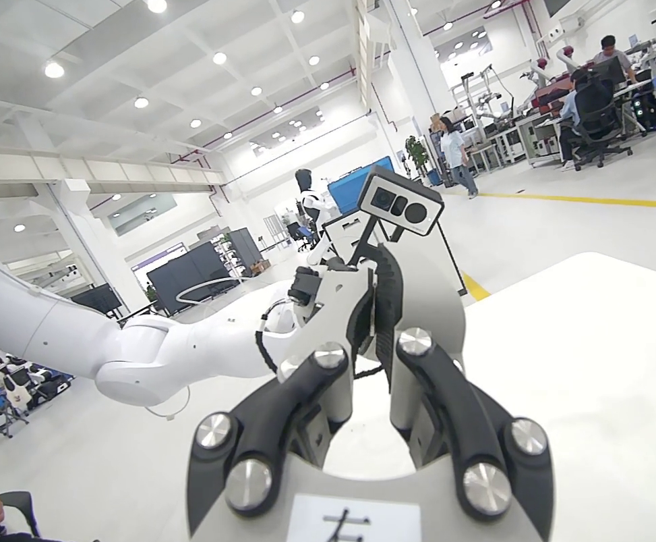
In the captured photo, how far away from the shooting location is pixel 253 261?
7.252 meters

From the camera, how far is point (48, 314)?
462 mm

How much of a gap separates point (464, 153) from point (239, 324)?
5.681 meters

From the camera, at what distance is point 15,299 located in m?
0.448

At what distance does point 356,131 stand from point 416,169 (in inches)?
63.26

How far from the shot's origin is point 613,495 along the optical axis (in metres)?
0.234

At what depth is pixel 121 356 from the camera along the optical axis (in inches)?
18.76

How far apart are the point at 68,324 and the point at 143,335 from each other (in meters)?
0.102

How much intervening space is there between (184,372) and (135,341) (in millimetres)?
87

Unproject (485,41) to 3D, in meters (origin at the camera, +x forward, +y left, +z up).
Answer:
(6.105, -3.182, 4.671)

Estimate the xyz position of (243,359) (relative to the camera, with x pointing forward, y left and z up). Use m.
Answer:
(0.453, 0.117, -0.120)

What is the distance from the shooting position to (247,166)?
283.08 inches

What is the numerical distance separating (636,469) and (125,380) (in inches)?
23.25

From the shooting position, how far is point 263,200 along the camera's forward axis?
288.11 inches

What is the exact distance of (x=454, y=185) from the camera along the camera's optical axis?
19.964 ft

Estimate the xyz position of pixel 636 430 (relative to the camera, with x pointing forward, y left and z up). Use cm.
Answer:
(26.5, -28.3, -14.8)

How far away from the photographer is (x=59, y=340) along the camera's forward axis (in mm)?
463
